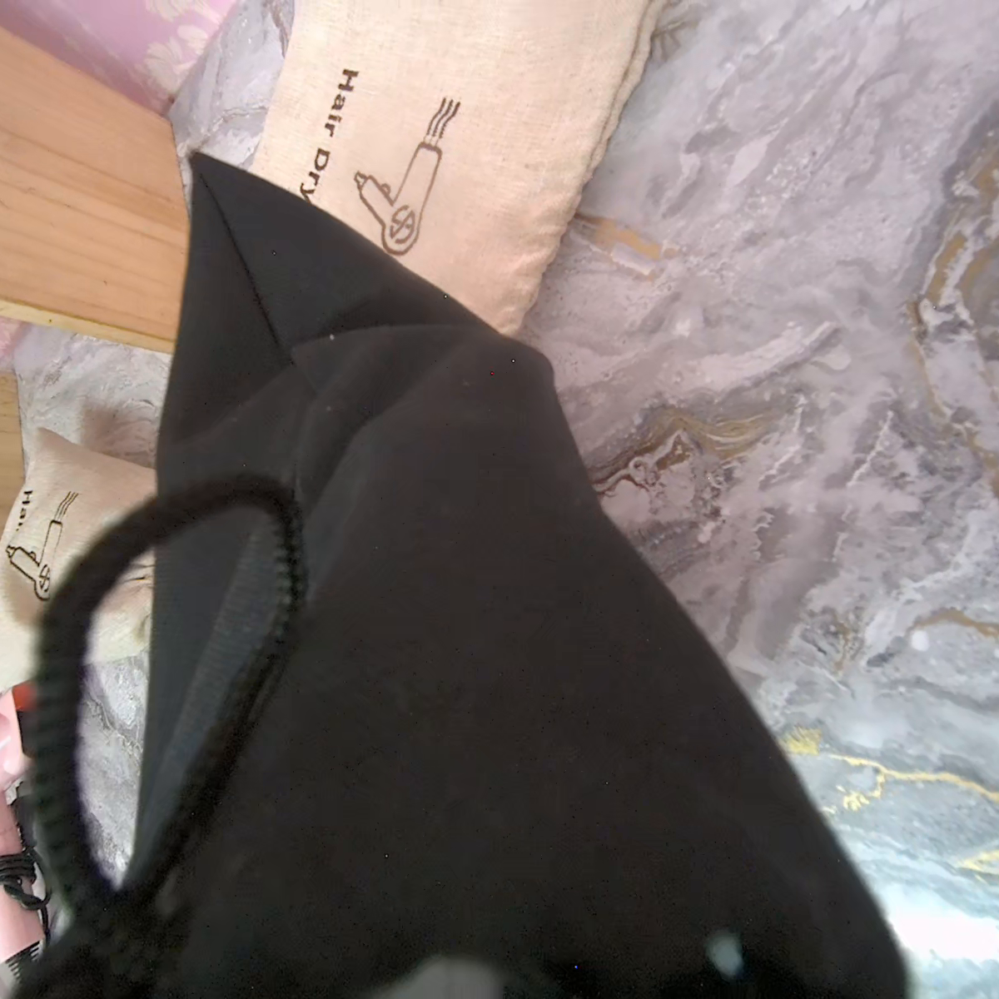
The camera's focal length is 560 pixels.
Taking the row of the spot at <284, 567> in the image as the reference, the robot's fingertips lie below it.
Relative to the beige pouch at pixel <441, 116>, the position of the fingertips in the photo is lower.
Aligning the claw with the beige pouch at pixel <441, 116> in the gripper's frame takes 1 centimeter left and 12 centimeters up.
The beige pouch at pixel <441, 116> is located 29 centimeters from the end effector's fingertips.
